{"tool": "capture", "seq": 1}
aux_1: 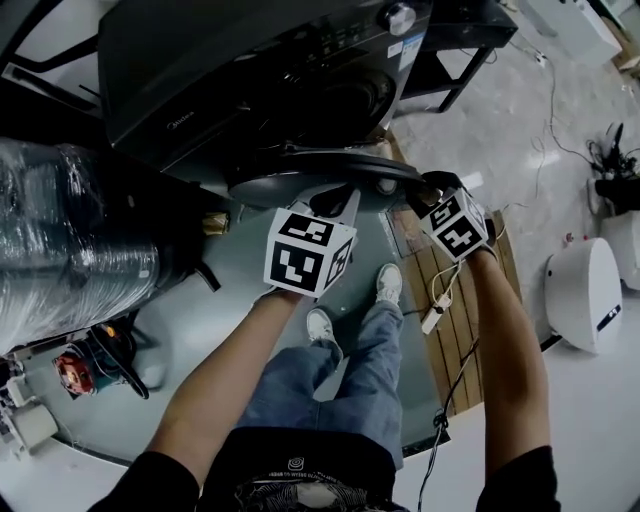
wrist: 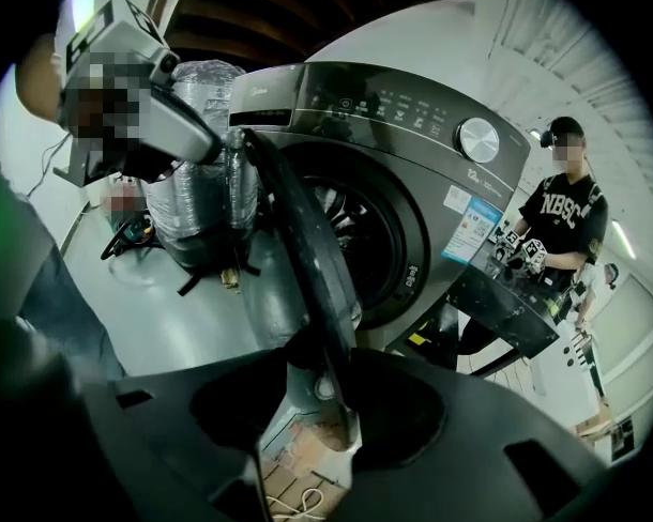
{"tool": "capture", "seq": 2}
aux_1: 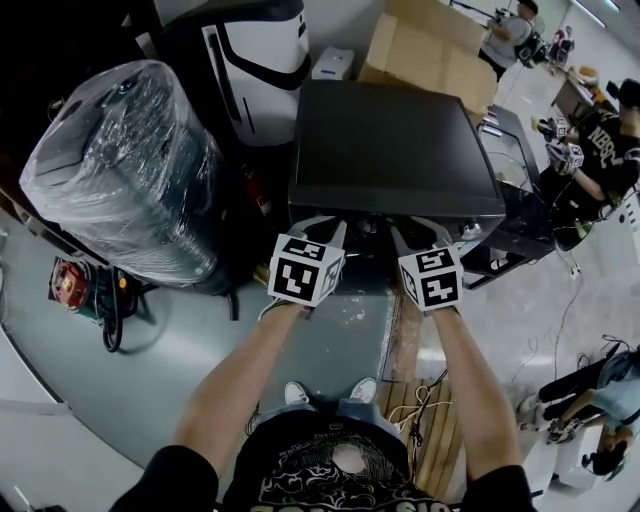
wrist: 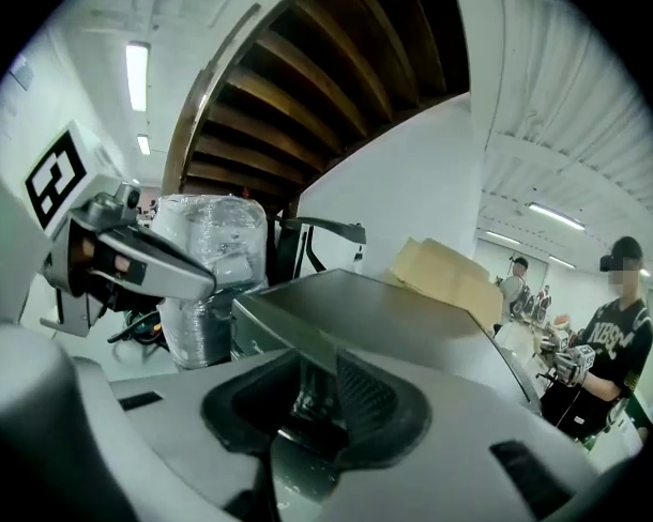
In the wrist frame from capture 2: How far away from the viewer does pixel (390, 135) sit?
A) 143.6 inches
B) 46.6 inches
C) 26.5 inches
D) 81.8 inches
B)
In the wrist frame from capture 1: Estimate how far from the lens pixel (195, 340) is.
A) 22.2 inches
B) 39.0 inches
A)
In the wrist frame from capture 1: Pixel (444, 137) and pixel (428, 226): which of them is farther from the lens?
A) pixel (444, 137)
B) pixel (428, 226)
B)
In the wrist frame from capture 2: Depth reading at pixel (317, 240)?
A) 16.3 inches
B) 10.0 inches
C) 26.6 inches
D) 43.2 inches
D)
